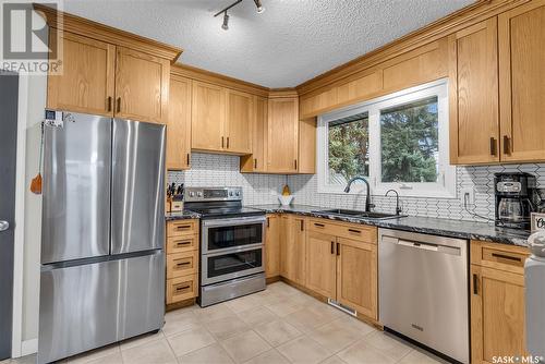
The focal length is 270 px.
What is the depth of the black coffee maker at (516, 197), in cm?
188.6
